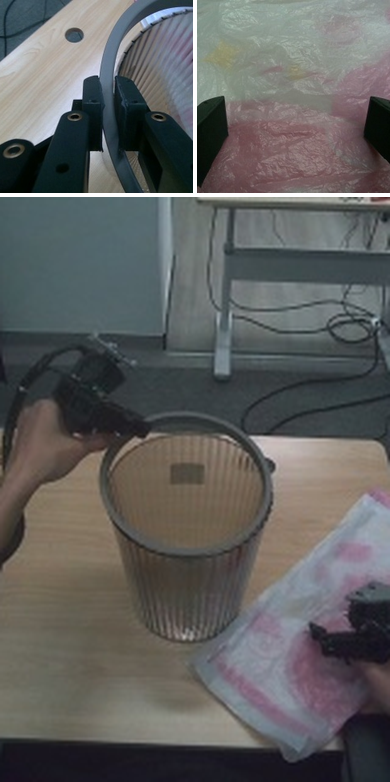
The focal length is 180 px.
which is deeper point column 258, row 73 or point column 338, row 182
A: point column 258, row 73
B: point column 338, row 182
A
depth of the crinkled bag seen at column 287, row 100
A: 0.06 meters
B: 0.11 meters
B
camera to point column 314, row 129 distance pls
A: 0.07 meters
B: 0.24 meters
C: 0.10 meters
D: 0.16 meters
C
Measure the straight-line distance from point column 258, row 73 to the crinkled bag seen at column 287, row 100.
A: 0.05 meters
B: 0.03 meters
B
